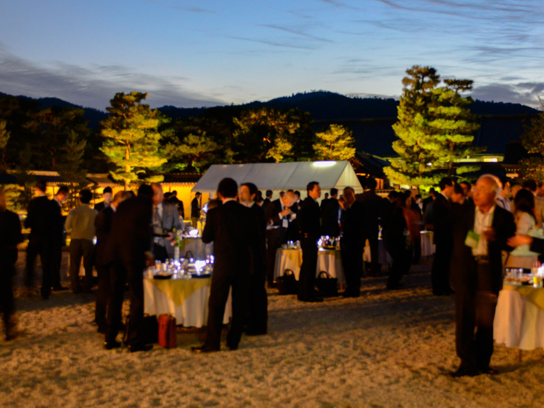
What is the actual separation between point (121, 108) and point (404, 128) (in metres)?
15.3

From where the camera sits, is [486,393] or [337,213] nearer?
[486,393]

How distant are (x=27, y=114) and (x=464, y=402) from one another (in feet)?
132

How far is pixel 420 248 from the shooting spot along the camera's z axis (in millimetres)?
13971

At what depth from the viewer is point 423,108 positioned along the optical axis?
3336 centimetres

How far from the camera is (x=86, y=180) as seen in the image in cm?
3407

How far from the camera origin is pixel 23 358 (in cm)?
594

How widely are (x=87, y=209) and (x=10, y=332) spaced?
9.70ft

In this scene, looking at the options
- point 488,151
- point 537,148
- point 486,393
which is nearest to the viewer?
point 486,393

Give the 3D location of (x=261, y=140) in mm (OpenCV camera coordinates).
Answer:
(-681, -4166, 41040)

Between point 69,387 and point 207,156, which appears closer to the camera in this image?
point 69,387

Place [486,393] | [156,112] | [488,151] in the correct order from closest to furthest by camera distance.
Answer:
[486,393], [156,112], [488,151]

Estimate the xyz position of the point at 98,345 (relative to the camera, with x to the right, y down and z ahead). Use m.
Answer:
(-1.78, 1.46, 6.43)

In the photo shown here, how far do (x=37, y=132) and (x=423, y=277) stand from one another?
33622mm

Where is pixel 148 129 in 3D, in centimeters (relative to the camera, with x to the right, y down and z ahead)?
(-704, -423, 3583)

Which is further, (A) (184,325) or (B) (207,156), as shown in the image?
(B) (207,156)

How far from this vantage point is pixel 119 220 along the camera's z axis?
5985 millimetres

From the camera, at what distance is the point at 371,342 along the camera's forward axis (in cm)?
648

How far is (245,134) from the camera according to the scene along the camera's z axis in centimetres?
4087

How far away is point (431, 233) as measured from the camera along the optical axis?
1498 centimetres

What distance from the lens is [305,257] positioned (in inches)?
345

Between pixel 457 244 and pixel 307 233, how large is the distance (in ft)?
12.0

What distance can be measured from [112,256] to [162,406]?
1943 millimetres
